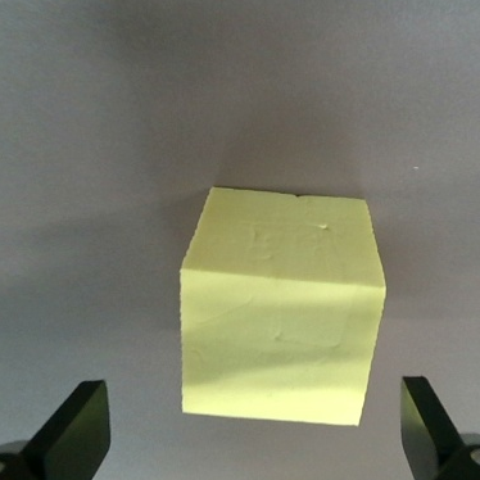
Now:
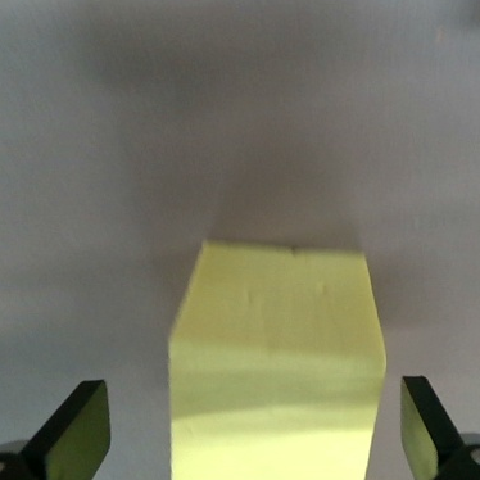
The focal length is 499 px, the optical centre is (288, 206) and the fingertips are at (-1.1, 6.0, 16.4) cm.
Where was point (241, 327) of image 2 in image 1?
[248, 260]
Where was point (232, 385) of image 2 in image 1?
[240, 312]
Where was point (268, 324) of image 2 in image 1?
[274, 257]
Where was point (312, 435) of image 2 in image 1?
[315, 361]
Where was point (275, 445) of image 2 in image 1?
[279, 371]
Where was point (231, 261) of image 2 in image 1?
[238, 203]
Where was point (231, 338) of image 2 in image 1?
[239, 268]
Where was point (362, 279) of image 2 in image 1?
[363, 217]
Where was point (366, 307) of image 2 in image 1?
[367, 241]
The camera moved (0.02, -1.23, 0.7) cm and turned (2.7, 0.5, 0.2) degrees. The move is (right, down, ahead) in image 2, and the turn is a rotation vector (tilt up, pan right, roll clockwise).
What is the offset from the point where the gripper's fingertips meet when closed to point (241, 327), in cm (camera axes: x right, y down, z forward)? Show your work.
Match in image 1: (248, 260)
Lens distortion: small
With the camera's turn undone = (248, 260) rotated by (-2.7, -0.5, -0.2) degrees = (244, 284)
Shift in y = 284 - 327 = -43 px
Pixels from centre = 284 - 206 = 78 px
Depth = (focal length · move down - pixels from centre · move ahead) / shift = (499 · (-1.23) - 78 · 0.7) / (-43) = (-613.77 - 54.6) / (-43) = -668.37 / (-43) = 15.5 cm
Right of the camera = (x - centre x) · depth / focal length = (241 - 288) · 15.5 / 499 = -1.5 cm
Down from the camera = (y - centre y) · depth / focal length = (327 - 206) · 15.5 / 499 = 3.8 cm
Offset = (right, down, depth) - fingertips = (-1.5, 3.8, 15.5) - (-1.1, 6.0, 16.4) = (-0.4, -2.2, -0.9) cm
Between the fingers? no
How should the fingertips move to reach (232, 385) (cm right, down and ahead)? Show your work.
Match in image 1: (240, 312)
Lens distortion: small
With the camera's turn undone = (240, 312) rotated by (-2.7, -0.5, -0.2) degrees = (235, 337)
Shift in y = 337 - 385 = -48 px
Pixels from centre = 337 - 206 = 131 px
Depth = (focal length · move down - pixels from centre · move ahead) / shift = (499 · (-1.23) - 131 · 0.7) / (-48) = (-613.77 - 91.7) / (-48) = -705.47 / (-48) = 14.7 cm
Right of the camera = (x - centre x) · depth / focal length = (232 - 288) · 14.7 / 499 = -1.6 cm
Down from the camera = (y - centre y) · depth / focal length = (385 - 206) · 14.7 / 499 = 5.3 cm
Offset = (right, down, depth) - fingertips = (-1.6, 5.3, 14.7) - (-1.1, 6.0, 16.4) = (-0.5, -0.7, -1.7) cm
Between the fingers? yes
